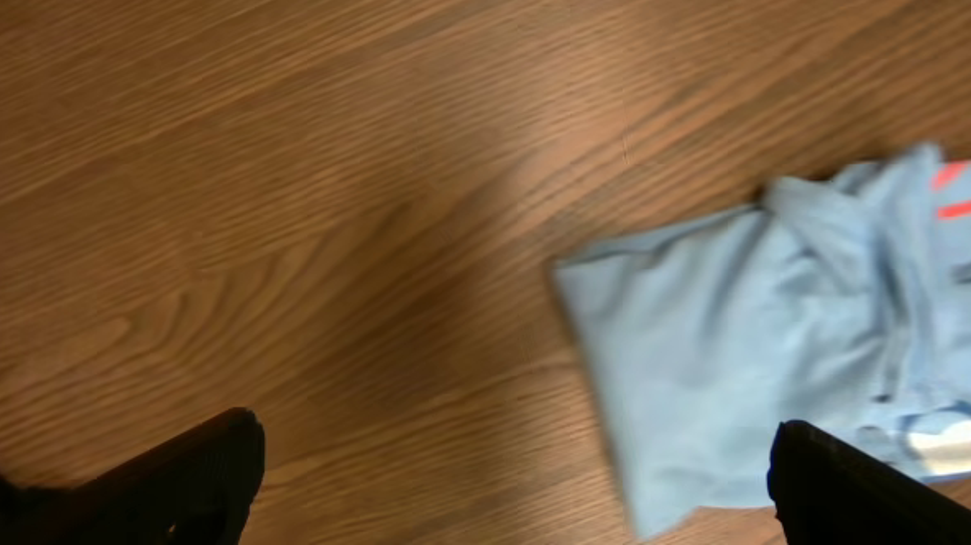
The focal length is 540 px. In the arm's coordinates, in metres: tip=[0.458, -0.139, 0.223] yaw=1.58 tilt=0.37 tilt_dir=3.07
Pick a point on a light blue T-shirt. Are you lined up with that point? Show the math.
Light blue T-shirt: pixel (830, 307)
Where the gripper would land: (506, 272)
Offset right in the image: about 0.191 m
Offset up in the image: about -0.018 m
Image right, in the arm's axes = (cos(yaw), sin(yaw)) = (cos(1.58), sin(1.58)) = (-0.009, 1.000)
Image up, in the arm's axes = (-sin(yaw), cos(yaw)) = (-1.000, -0.009)
Move = offset right * image right + offset up * image up = 0.191 * (-0.009, 1.000) + (-0.018) * (-1.000, -0.009) = (0.016, 0.191) m
New position = tip + move = (0.458, -0.139) + (0.016, 0.191) = (0.474, 0.052) m
Distance to move = sqrt(0.016^2 + 0.191^2) = 0.192 m
Lined up (within 0.02 m)? 0.192 >= 0.02, so no
